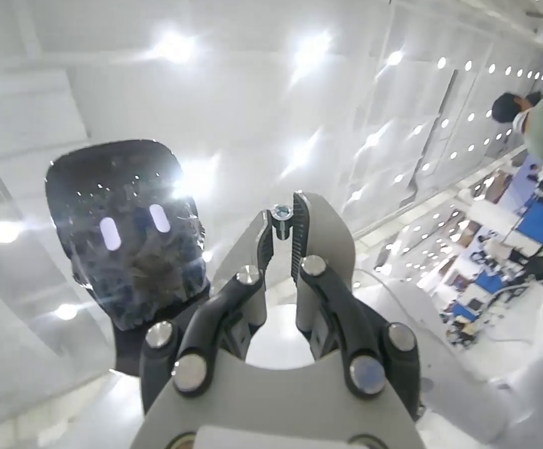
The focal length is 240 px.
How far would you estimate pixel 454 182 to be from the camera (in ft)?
19.811

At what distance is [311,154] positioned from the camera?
13.943 ft

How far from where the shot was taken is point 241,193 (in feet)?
13.931

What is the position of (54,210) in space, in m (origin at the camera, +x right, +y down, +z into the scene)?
(-0.237, -0.015, 0.256)

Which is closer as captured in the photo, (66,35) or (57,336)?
(66,35)

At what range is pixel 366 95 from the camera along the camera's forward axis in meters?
3.909

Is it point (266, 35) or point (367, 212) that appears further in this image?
point (367, 212)

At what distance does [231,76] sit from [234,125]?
661mm

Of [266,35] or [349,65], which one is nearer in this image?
[266,35]

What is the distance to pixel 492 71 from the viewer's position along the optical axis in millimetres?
4404

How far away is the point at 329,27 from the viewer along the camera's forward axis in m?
3.132

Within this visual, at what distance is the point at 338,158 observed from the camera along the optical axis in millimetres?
4500

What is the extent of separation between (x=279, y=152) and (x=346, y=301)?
4.151 meters

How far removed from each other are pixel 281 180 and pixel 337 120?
4.590 ft

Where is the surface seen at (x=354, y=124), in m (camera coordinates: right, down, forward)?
(1.528, -1.792, 4.167)

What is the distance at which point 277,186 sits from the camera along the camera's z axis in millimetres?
4407

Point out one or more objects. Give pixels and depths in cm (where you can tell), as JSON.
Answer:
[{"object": "ceiling lights", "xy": [170, 46], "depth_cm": 273.7}, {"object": "small socket-head bolt", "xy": [280, 226]}]

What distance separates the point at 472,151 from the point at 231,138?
5.985 meters
